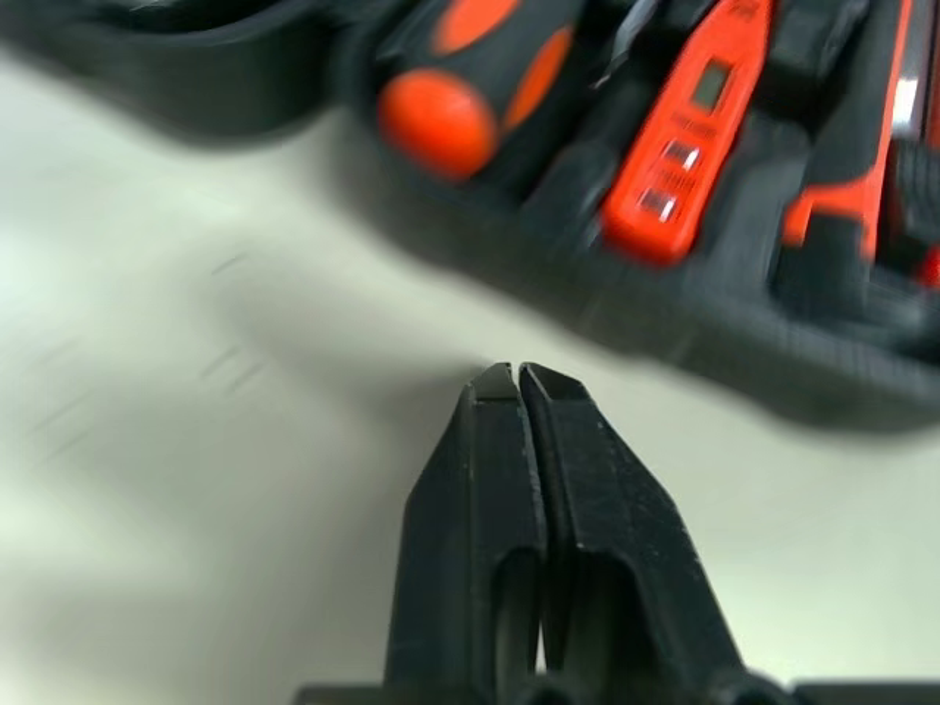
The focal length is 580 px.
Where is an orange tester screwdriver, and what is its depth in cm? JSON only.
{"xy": [682, 132], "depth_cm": 11.2}
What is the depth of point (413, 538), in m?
0.060
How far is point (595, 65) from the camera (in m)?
0.126
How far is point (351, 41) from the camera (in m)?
0.110
